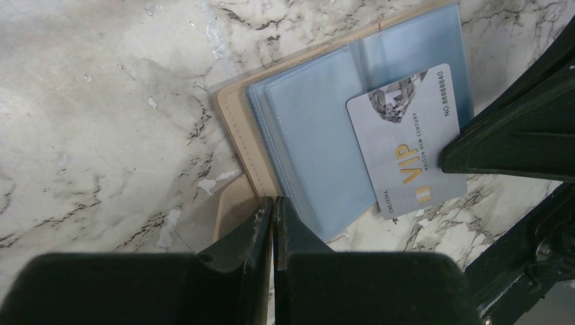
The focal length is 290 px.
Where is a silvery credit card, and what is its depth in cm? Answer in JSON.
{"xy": [404, 114], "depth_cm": 15.8}
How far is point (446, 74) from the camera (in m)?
0.147
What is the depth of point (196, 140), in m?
0.134
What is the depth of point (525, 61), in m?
0.240
